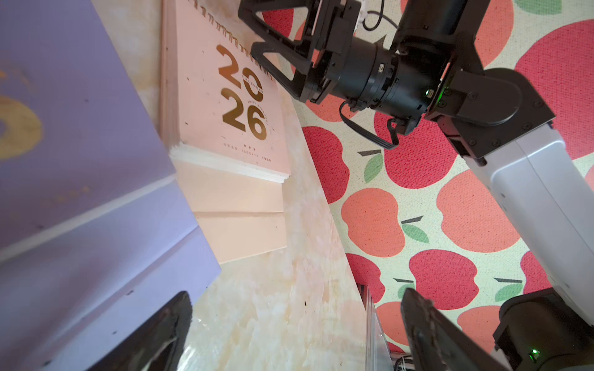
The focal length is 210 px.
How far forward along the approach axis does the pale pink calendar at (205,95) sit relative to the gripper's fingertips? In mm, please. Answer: ~123mm
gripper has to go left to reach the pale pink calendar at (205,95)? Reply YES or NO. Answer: YES
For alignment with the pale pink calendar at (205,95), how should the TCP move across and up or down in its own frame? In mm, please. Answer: 73mm to the left; 70mm up
